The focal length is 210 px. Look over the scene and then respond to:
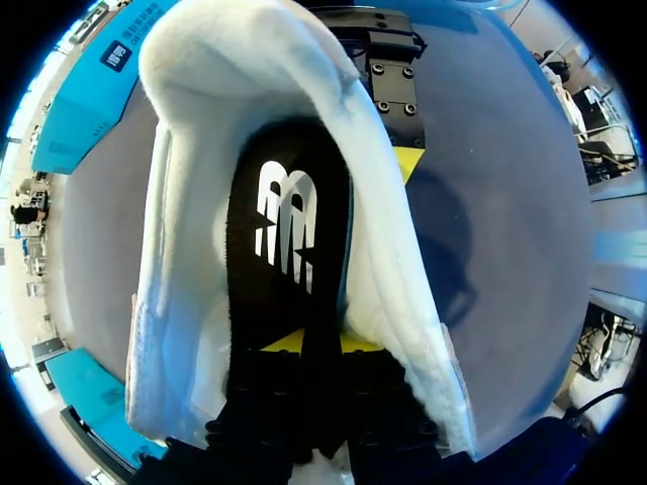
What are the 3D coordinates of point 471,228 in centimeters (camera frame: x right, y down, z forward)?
(10.3, -1.3, 12.0)

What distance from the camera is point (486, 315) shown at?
4.72 inches

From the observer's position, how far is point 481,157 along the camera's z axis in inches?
4.59

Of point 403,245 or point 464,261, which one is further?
point 464,261

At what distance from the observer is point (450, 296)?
0.405 ft

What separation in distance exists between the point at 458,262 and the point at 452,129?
0.097 m

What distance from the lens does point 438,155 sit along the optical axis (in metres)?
0.121

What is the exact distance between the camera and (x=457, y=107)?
0.116m

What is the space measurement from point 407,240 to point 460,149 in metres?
0.116

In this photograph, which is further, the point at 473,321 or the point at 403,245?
the point at 473,321

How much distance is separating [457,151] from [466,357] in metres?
0.156

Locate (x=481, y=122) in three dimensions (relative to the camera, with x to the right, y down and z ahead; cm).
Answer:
(13.0, -10.1, 11.4)

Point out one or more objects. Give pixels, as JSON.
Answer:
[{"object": "black insole", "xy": [288, 221]}]

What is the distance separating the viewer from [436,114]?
11.9cm

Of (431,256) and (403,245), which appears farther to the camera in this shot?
(431,256)

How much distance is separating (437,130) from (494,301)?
134 mm

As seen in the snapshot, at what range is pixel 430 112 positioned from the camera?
0.393 feet

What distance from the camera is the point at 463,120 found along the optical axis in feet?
0.382
